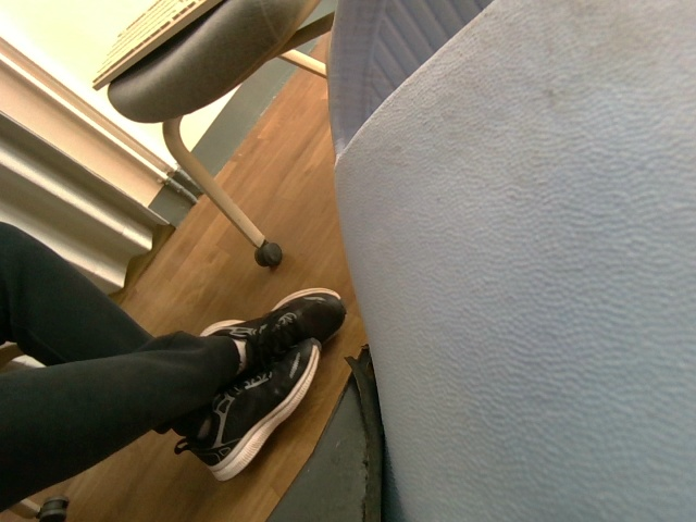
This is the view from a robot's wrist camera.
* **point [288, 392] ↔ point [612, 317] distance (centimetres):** 62.9
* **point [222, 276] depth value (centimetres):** 112.0
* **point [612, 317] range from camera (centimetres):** 8.6
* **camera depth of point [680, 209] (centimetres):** 8.4
